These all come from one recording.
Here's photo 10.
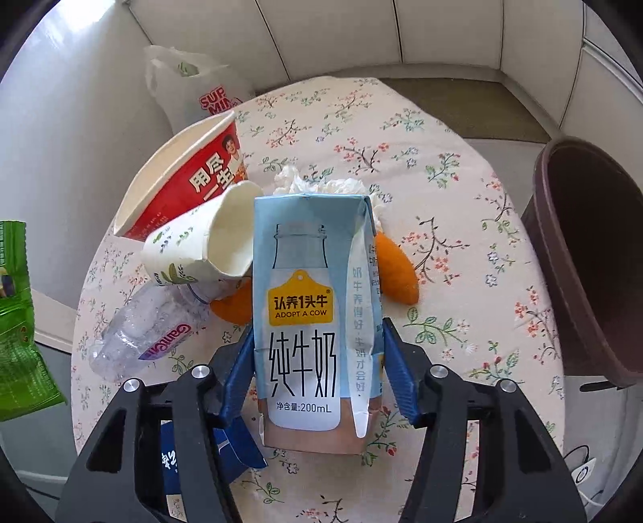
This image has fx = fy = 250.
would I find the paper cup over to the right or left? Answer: left
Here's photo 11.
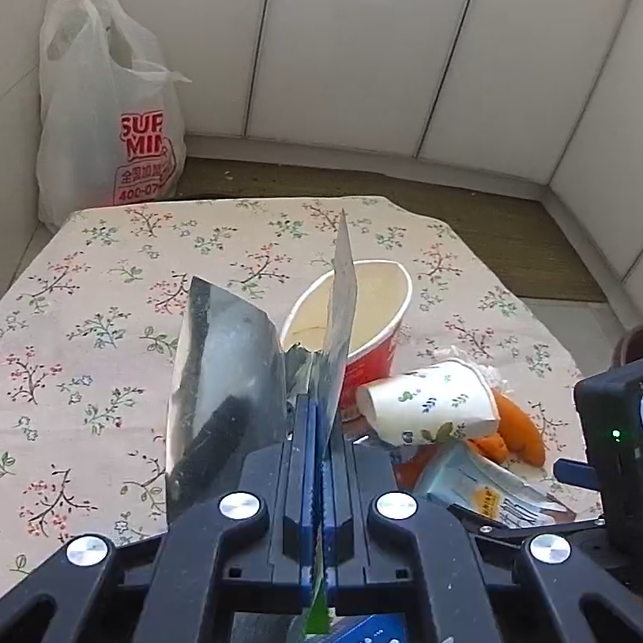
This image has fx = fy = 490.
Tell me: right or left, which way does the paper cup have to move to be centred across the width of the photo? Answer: left
